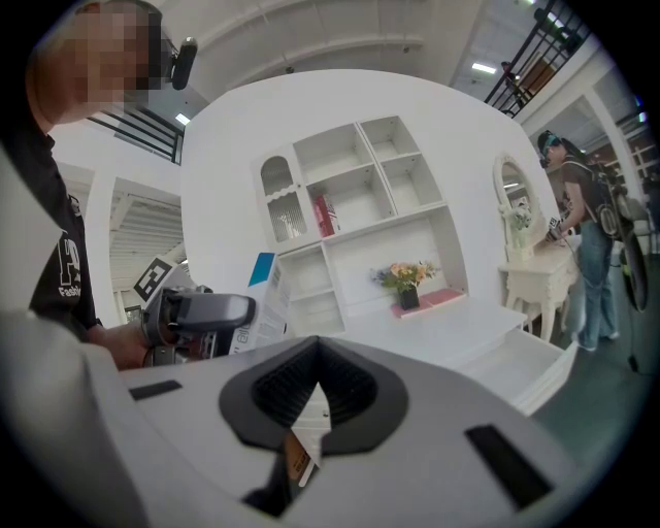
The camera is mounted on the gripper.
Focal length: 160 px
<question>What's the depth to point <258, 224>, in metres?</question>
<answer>Depth: 1.104 metres.</answer>
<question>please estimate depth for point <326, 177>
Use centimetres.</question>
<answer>Close to 77.2 centimetres.</answer>
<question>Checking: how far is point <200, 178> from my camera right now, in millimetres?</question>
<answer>It's about 1238 millimetres away.</answer>
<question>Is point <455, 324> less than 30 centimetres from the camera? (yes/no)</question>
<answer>No</answer>
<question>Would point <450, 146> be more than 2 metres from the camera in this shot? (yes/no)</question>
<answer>No</answer>
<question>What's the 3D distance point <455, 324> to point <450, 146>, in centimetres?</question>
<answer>Around 126.7 centimetres, point to point.</answer>
